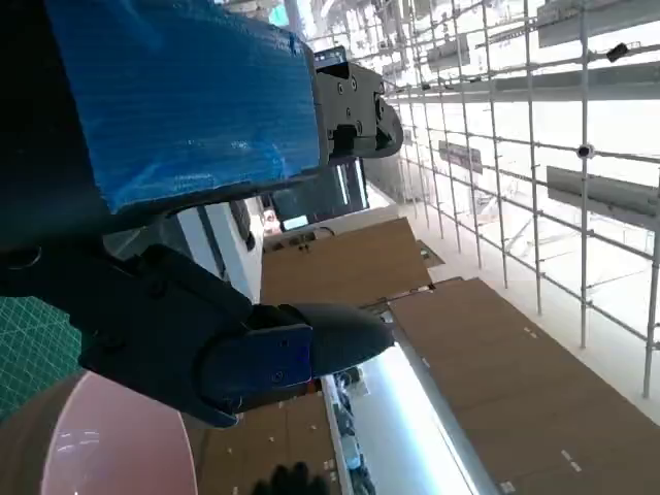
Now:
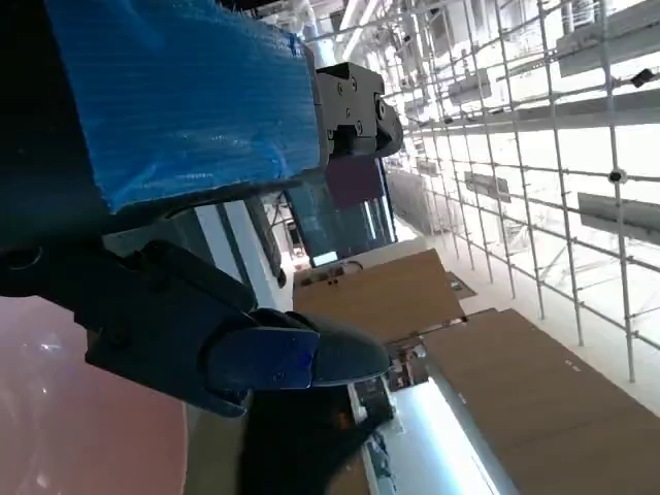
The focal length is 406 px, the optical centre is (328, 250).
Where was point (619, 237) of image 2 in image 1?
[582, 211]
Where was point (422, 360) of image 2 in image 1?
[389, 325]
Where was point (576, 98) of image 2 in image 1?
[553, 70]
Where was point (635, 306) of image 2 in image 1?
[592, 278]
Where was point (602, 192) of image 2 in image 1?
[570, 166]
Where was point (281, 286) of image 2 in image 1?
[249, 249]
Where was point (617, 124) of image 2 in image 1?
[589, 98]
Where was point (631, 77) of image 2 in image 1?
[607, 52]
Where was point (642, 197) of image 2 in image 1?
[607, 173]
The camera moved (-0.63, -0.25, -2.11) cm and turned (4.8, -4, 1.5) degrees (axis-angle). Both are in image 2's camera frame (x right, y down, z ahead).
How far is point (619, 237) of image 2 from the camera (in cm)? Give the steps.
In image 1: (582, 211)
Lens distortion: small
Without the rotation = (582, 211) rotated by (-4.8, 4, -1.5) degrees = (621, 237)
Shift in x = 621 - 619 = 2 px, too small to triangulate
Depth: about 289.4 cm
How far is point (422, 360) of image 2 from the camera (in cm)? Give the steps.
In image 1: (389, 325)
Lens distortion: small
Without the rotation = (389, 325) rotated by (-4.8, 4, -1.5) degrees = (422, 360)
Shift in x = 422 - 422 = 0 px, too small to triangulate
Depth: about 306.9 cm
